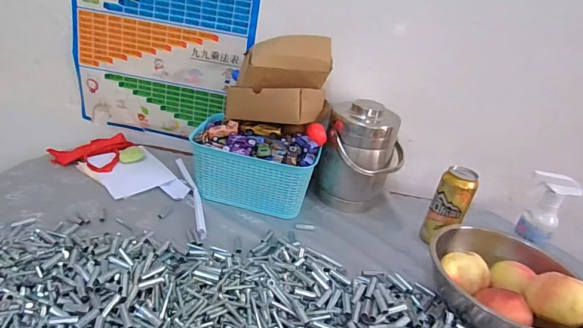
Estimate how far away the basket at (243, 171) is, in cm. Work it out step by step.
Opposite edges: (189, 138), (310, 180)
Physical span ≈ 28.8 cm
Span in the image = √((310 - 189)² + (180 - 138)²) = 128 px
Focal length ≈ 370 px
Distance = focal length × physical span / span in the image = 370 × 28.8 / 128 = 83.2 cm
